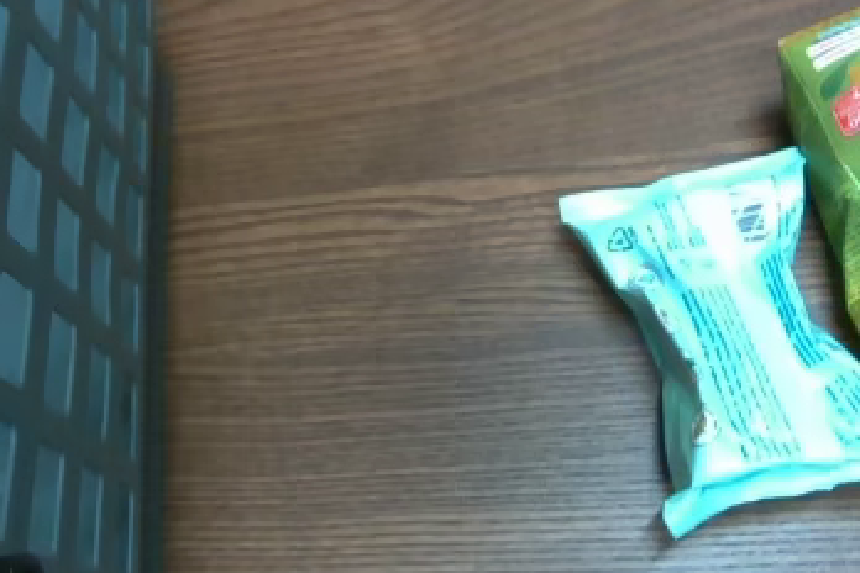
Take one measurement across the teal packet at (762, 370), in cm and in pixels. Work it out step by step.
Actual size ~ 11.5 cm
Edges: (695, 171), (803, 492)
Size in the image = sqrt((803 - 695)**2 + (492 - 171)**2) = 339 px
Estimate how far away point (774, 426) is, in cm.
23.8
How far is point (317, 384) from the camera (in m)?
0.306
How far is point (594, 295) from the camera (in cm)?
30.3
